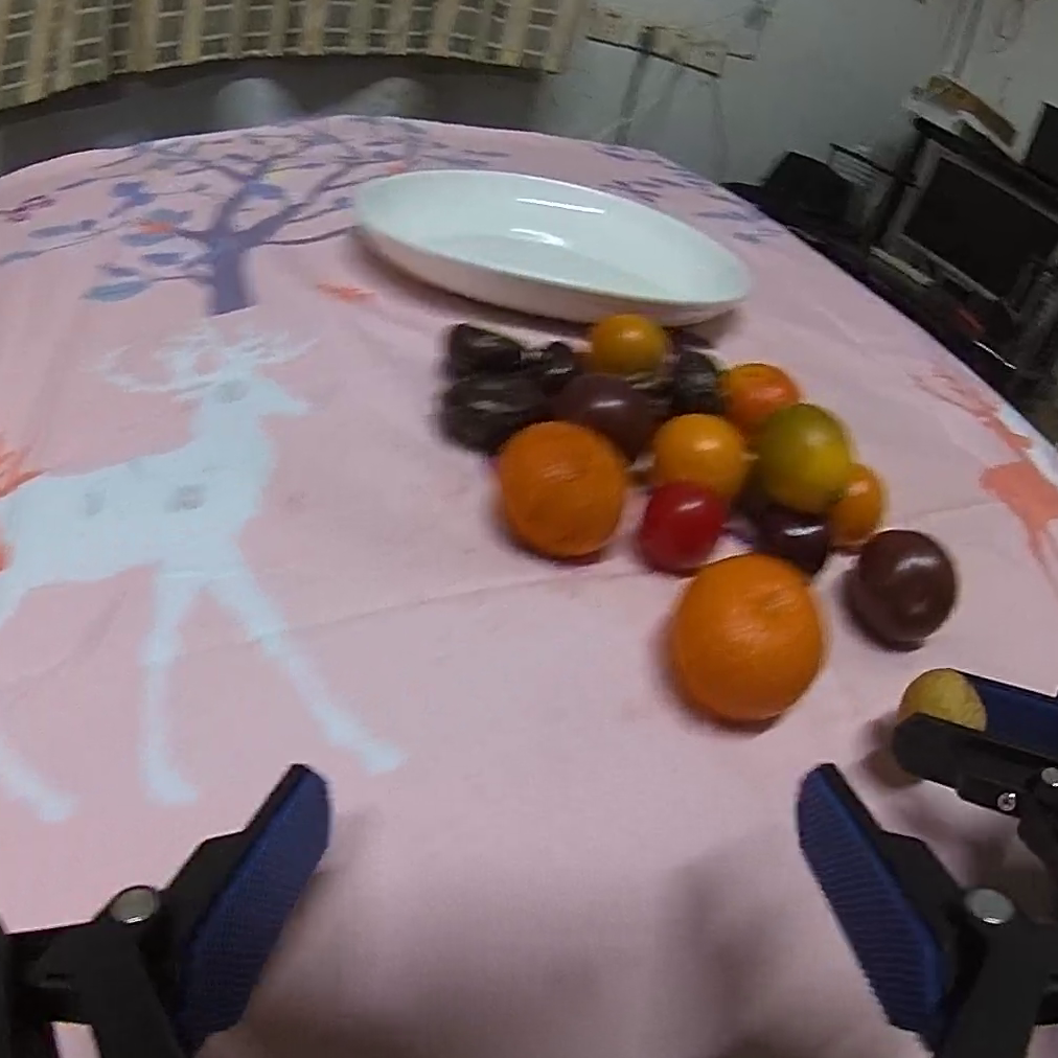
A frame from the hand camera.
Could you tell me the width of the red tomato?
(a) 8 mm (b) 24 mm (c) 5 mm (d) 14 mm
b
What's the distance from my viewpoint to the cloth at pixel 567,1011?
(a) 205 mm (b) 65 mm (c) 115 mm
c
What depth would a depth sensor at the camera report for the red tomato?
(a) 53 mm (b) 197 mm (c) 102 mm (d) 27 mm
b
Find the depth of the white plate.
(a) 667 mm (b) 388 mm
b
